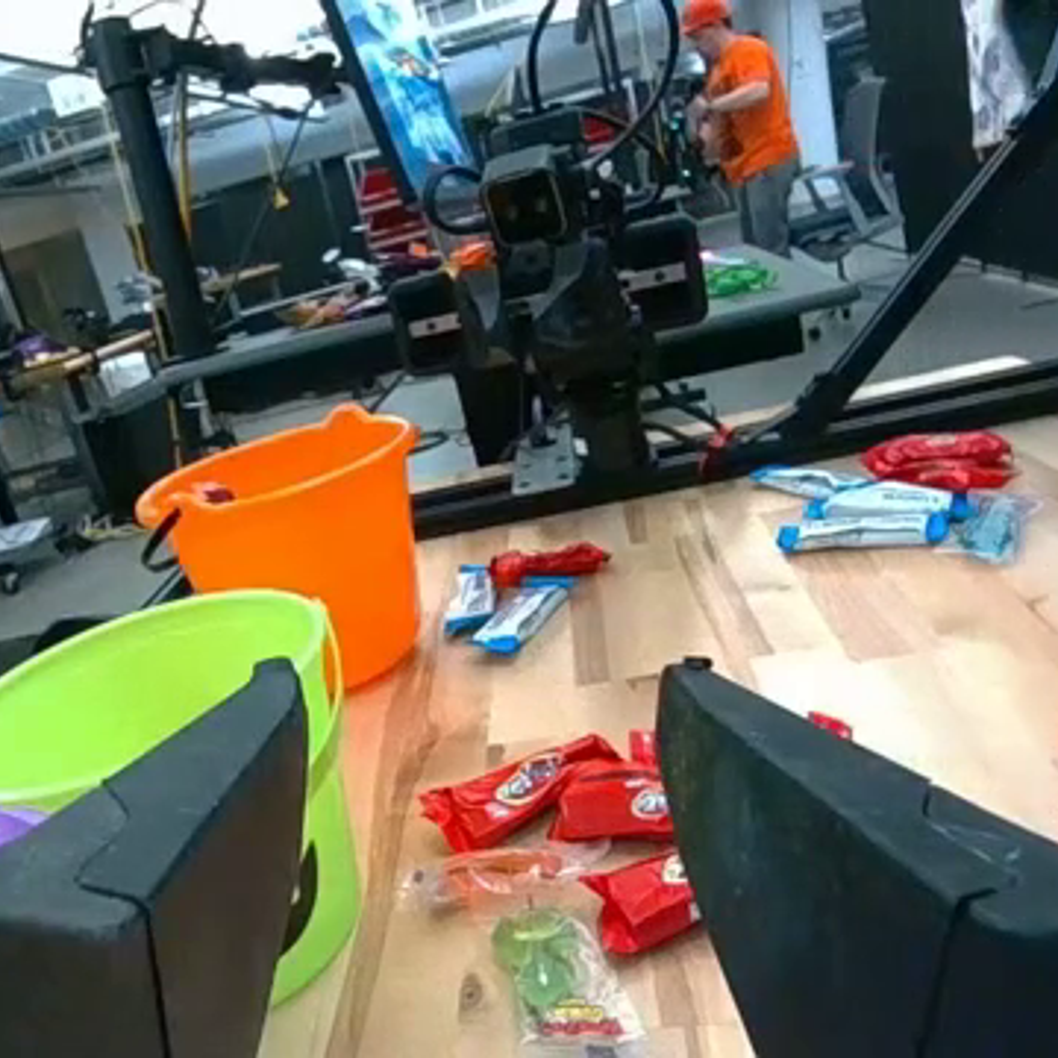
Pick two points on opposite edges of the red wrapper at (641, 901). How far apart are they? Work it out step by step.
Physical span ≈ 2.7 cm
Edge pixels: (631, 866), (654, 944)
Span in the image = √((654 - 631)² + (944 - 866)²) = 81 px
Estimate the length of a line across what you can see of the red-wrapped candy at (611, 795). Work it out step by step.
Physical span ≈ 2.9 cm
Edge pixels: (611, 762), (611, 836)
Span in the image = 836 - 762 = 74 px
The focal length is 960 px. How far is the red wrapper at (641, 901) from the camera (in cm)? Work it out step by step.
Depth = focal length × physical span / span in the image = 960 × 2.7 / 81 = 32.0 cm
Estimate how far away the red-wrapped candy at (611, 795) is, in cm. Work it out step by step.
Depth = focal length × physical span / span in the image = 960 × 2.9 / 74 = 37.6 cm
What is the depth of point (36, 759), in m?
0.39
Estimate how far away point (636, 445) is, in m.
0.73
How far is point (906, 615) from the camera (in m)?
0.47
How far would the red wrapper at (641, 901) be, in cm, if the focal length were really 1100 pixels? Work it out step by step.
Depth = focal length × physical span / span in the image = 1100 × 2.7 / 81 = 36.7 cm
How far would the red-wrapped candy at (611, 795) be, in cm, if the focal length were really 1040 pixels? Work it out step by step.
Depth = focal length × physical span / span in the image = 1040 × 2.9 / 74 = 40.8 cm
